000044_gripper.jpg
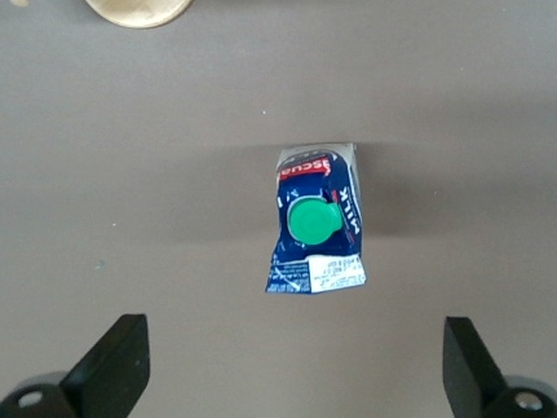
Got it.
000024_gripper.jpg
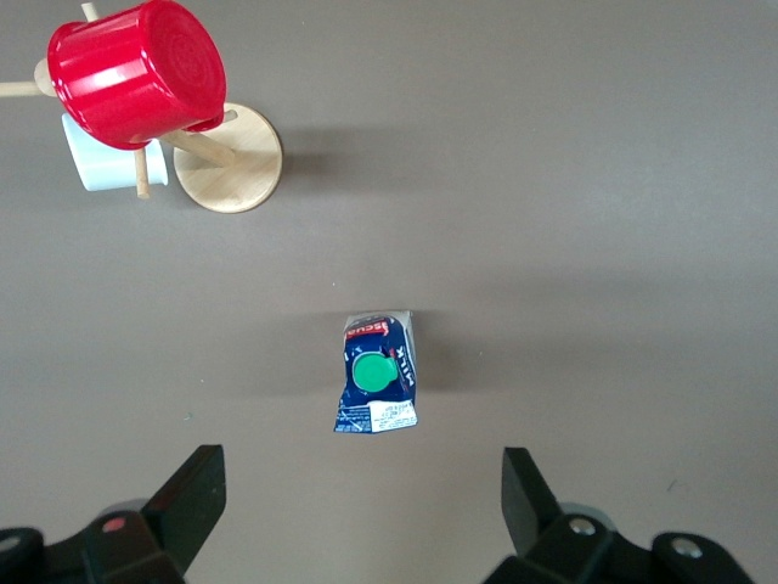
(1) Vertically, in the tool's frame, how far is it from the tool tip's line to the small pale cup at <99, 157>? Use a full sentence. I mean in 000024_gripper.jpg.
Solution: In the gripper's frame, the small pale cup at <99, 157>'s up/down displacement from the approach line is 0.158 m up.
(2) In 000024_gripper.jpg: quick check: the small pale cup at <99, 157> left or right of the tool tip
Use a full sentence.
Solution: The side of the gripper that the small pale cup at <99, 157> is on is the left.
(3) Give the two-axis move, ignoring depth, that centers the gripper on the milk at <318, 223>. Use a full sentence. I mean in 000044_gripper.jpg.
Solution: The end effector points straight at the milk at <318, 223> after shifting 0.004 m right and 0.002 m up.
